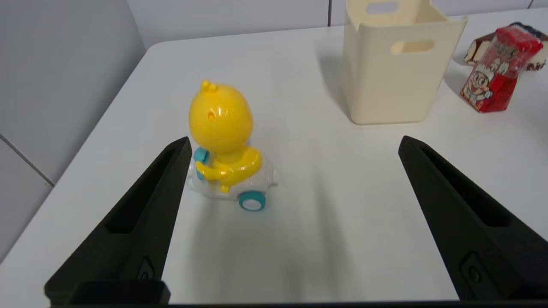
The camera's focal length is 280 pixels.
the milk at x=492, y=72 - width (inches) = 1.8
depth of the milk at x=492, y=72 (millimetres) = 318
